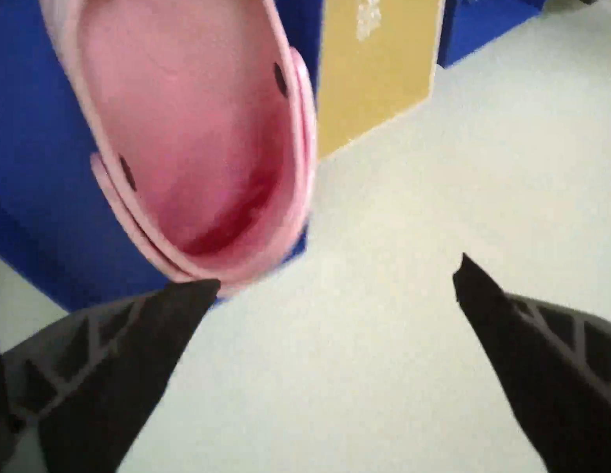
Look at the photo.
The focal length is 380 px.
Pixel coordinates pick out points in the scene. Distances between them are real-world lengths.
(1) The spot at [264, 342] and the spot at [362, 368]: distance?
Solution: 8.5 centimeters
(2) Am I right that the spot at [90, 239] is closer to the camera than the spot at [264, 342], or not? (yes/no)
Solution: yes
(3) Between the spot at [432, 400] and the spot at [565, 193], what's closest to the camera?
Solution: the spot at [432, 400]
(4) Tell me the distance from the viewpoint to the spot at [362, 368].
Solution: 30.8 centimeters
(5) Let me know the depth of the spot at [342, 389].
Solution: 30.3 centimeters
(6) Distance, the spot at [90, 239] to the spot at [565, 193]?
Solution: 40.7 centimeters
(7) How far away does the spot at [48, 193] sit from the point where this was shot?
Solution: 18.2 centimeters
(8) If you measured straight from the spot at [342, 389] to the spot at [48, 193] with a ruler, what would you get?
Solution: 24.2 centimeters
